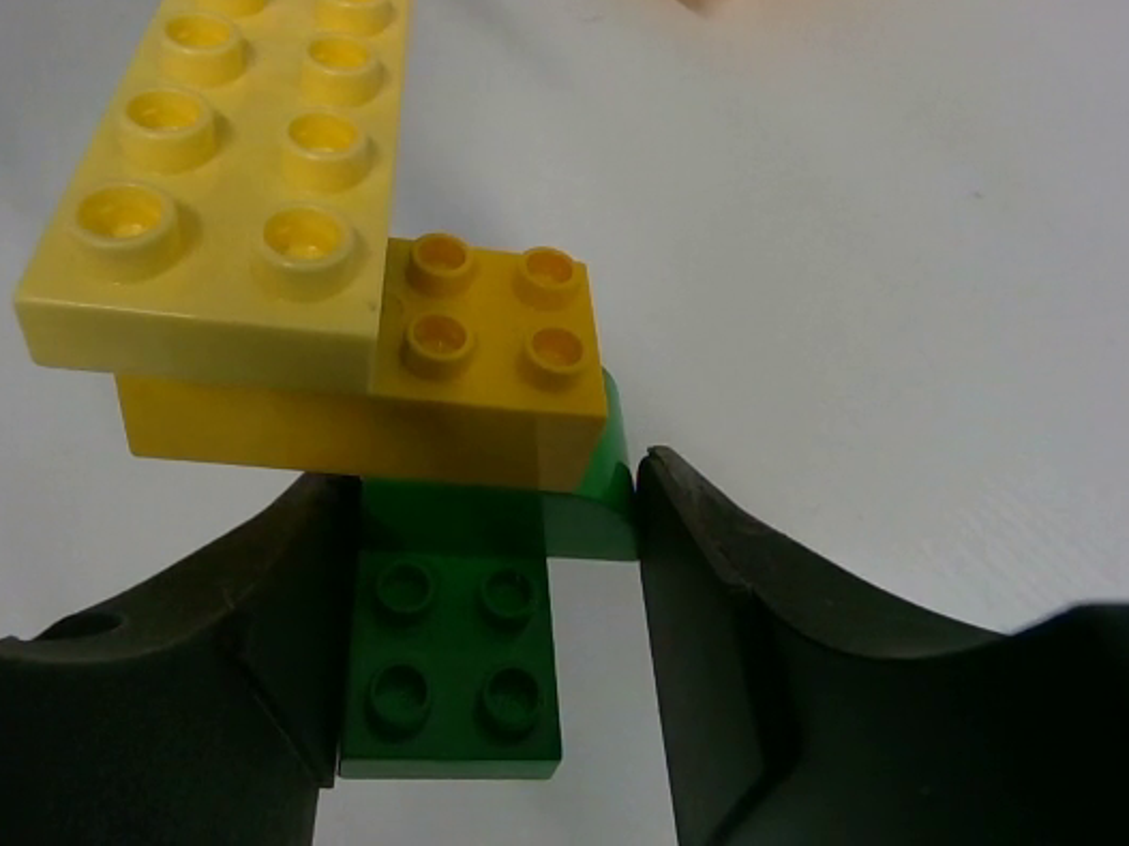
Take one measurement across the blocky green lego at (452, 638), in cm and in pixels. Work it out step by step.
Real span ≈ 3.2 cm
Edge pixels: (449, 778), (454, 556)
Span in pixels = √((454 - 449)² + (778 - 556)²) = 222 px
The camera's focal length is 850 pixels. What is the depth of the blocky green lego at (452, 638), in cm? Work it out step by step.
Depth = focal length × real span / span in pixels = 850 × 3.2 / 222 = 12.3 cm
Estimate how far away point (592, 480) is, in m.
0.131
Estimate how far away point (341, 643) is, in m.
0.117
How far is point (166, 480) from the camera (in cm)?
35.9
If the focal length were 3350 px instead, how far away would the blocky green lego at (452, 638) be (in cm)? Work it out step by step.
Depth = focal length × real span / span in pixels = 3350 × 3.2 / 222 = 48.3 cm
